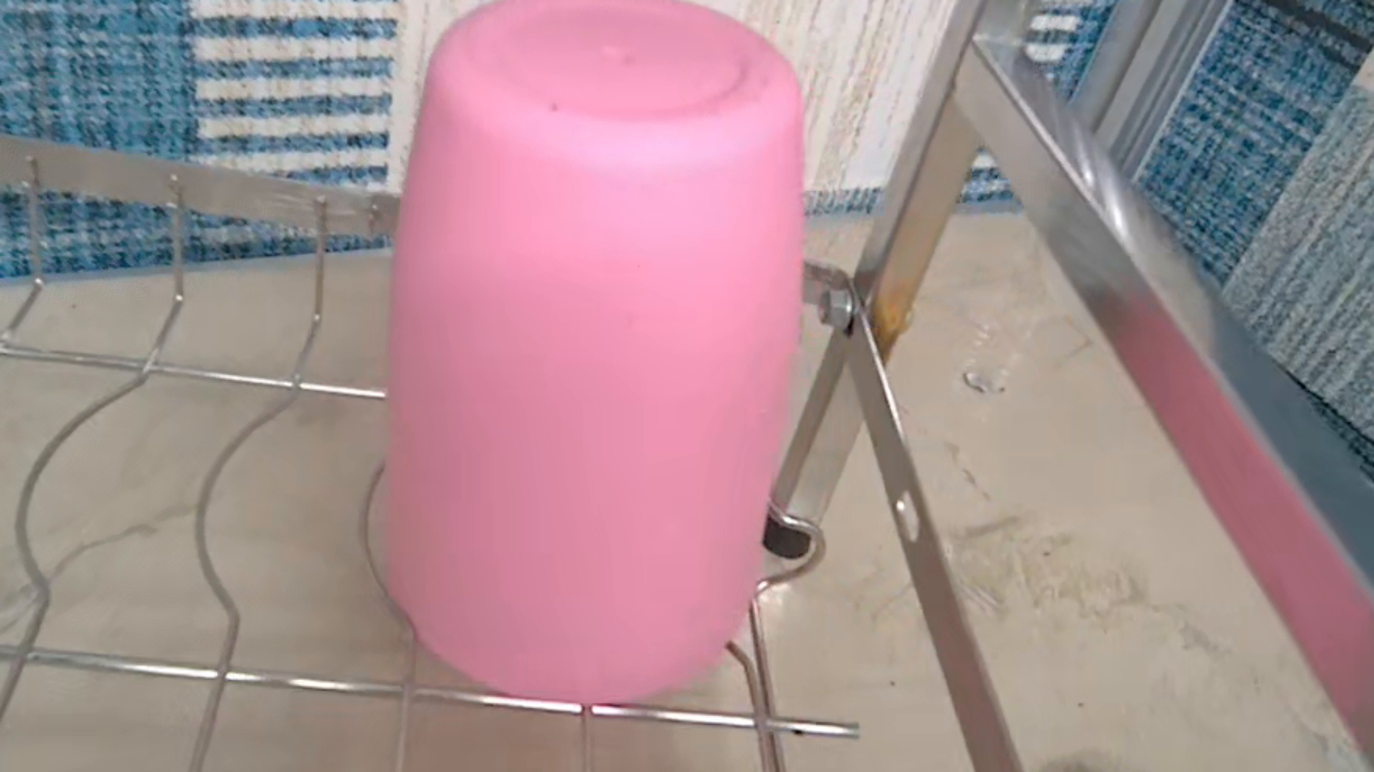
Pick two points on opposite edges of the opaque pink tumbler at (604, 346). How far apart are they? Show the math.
Actual size ≈ 6.6 cm
Edge pixels: (389, 337), (789, 355)
Apparent size = √((789 − 389)² + (355 − 337)²) = 400 px
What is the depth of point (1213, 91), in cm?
49.1
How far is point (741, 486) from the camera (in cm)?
18.1
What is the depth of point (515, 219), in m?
0.151
